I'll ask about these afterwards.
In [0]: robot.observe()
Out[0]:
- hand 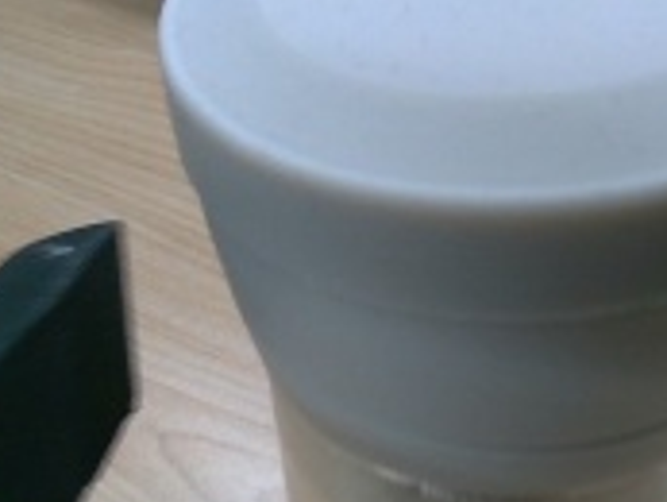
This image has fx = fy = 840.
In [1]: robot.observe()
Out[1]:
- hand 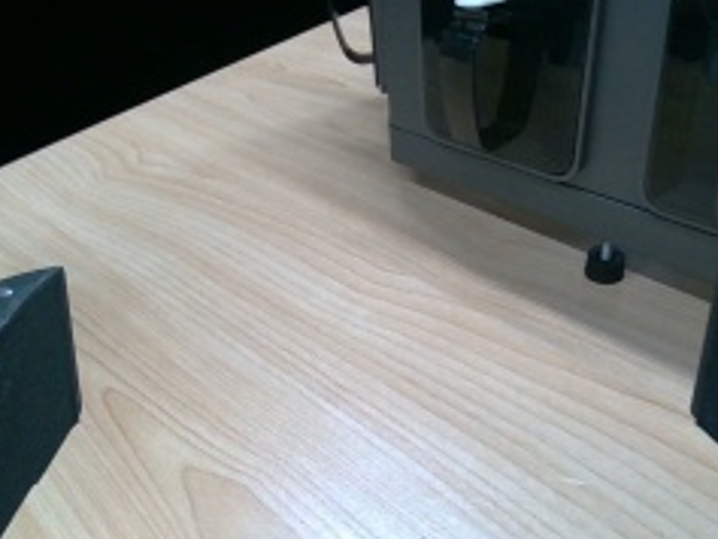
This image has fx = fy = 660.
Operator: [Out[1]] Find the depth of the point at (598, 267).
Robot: The point at (598, 267) sits about 28.9 centimeters away.
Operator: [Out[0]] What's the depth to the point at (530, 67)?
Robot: Looks like 7.1 centimeters.
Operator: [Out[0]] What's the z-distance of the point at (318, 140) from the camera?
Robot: The point at (318, 140) sits about 6.8 centimeters away.
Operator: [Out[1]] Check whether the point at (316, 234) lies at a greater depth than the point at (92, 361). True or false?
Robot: True.
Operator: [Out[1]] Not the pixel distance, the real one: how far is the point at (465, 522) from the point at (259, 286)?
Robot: Approximately 16.4 centimeters.
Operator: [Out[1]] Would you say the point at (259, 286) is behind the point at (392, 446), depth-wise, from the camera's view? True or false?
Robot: True.
